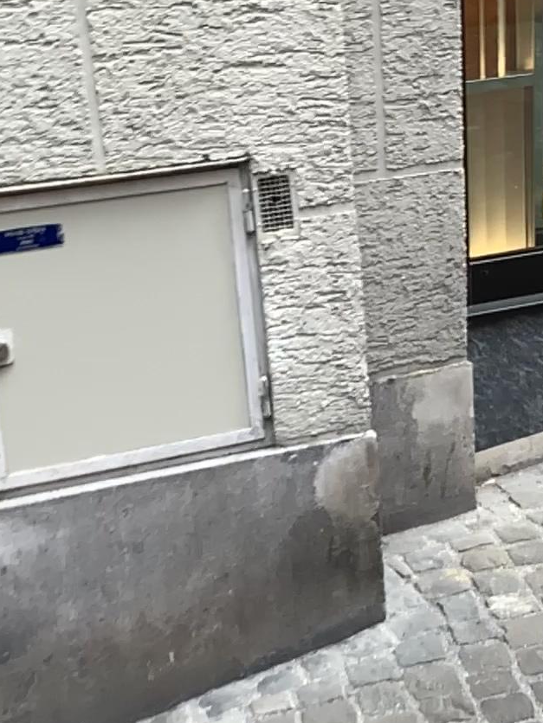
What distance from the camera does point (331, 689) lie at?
2605mm

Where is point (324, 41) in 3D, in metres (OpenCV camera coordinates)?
(0.10, -0.58, 2.52)

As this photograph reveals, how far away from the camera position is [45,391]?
2.47 m

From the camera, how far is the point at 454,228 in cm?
303

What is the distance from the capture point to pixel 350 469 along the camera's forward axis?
105 inches

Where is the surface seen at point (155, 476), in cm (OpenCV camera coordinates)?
(-21, 21, 256)

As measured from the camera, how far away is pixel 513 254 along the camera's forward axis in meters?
3.27

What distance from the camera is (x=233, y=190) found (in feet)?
8.23

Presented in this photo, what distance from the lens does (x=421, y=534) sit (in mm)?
3071

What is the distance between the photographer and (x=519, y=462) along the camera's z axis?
10.7 feet

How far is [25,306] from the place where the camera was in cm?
243
